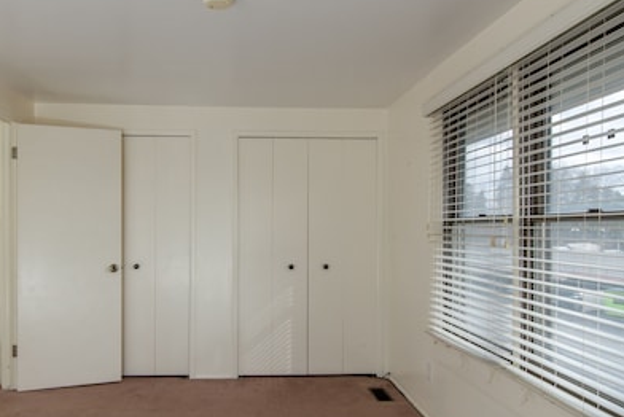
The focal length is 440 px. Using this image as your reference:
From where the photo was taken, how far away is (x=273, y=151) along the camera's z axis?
12.3ft

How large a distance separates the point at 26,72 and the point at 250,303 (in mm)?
2305

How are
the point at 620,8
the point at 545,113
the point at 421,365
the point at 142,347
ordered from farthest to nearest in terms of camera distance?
the point at 142,347
the point at 421,365
the point at 545,113
the point at 620,8

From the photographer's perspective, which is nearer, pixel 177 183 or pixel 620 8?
pixel 620 8

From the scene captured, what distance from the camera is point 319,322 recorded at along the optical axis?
371cm

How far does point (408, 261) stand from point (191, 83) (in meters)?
1.99

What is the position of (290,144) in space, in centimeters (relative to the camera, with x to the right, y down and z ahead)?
(-20, -53, 377)

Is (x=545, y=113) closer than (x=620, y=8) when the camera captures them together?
No

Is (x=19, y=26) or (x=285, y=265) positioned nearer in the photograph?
(x=19, y=26)

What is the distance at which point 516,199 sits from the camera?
204cm

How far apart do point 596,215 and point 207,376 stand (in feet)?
9.83

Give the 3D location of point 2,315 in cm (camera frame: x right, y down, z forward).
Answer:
(-238, 82, 315)

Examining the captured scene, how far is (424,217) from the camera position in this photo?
9.87ft

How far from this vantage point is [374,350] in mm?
3725

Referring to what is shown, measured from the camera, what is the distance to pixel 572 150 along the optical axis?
5.69ft

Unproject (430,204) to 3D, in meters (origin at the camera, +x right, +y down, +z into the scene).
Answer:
(0.75, -0.02, 2.90)

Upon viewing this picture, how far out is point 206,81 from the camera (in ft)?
10.0

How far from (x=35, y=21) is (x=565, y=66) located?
7.69 feet

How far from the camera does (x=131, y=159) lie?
11.8 feet

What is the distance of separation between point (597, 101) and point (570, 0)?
433 millimetres

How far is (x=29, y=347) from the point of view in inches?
121

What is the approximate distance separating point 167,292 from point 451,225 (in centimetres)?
230

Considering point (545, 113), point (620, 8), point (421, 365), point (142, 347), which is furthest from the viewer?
point (142, 347)
